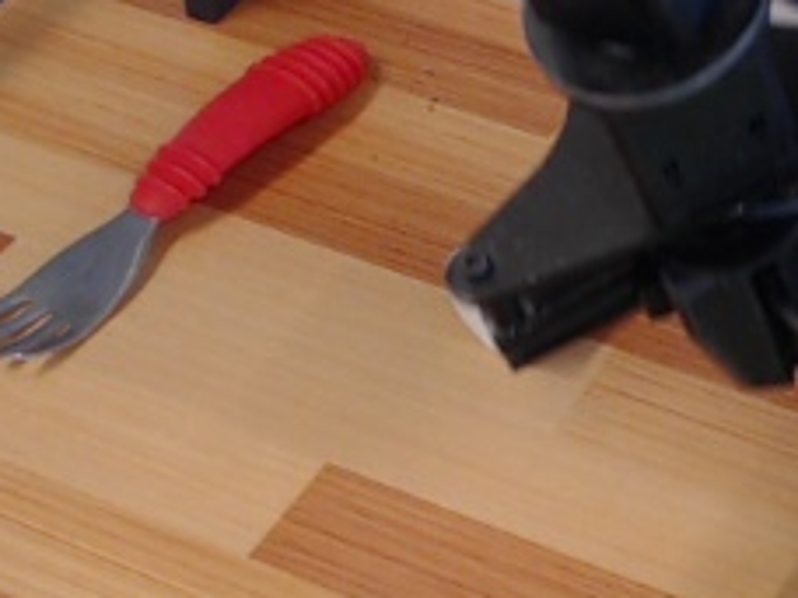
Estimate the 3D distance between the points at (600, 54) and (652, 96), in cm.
1.2
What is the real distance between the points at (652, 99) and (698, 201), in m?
0.04
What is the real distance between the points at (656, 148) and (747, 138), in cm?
1.7
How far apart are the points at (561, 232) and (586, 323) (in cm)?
2.5
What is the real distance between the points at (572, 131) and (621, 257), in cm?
2.5
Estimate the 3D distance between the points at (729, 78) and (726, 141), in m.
0.02
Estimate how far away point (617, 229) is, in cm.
37.2
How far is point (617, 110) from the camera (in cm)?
33.2
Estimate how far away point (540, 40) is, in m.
0.34
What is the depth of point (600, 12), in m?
0.33
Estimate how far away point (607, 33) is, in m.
0.33
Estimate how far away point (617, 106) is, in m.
0.33
